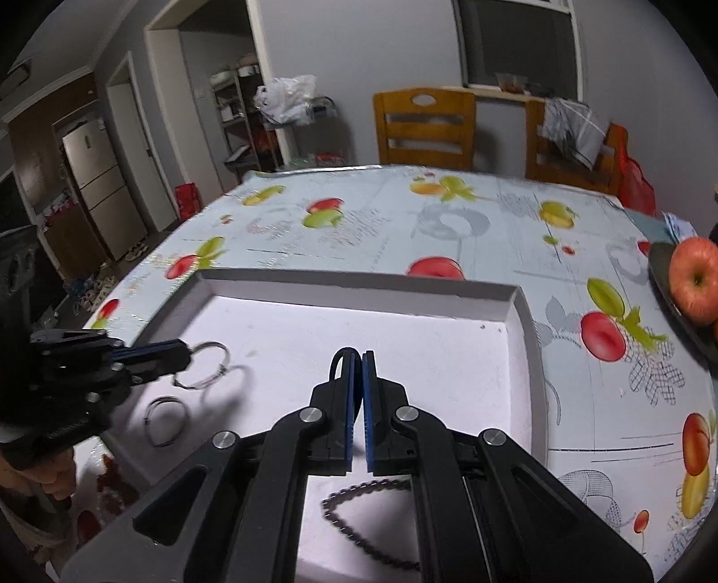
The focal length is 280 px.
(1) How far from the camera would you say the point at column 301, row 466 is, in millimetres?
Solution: It's about 61 millimetres away.
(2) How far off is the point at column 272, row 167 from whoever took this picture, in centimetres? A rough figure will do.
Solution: Approximately 230 centimetres.
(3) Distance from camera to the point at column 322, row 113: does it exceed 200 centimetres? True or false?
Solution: false
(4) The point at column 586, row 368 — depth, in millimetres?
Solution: It's about 148 millimetres away.
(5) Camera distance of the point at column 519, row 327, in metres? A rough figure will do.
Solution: It's 0.16 metres away.
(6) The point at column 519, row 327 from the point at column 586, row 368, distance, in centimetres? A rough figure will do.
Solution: They're about 7 centimetres apart.
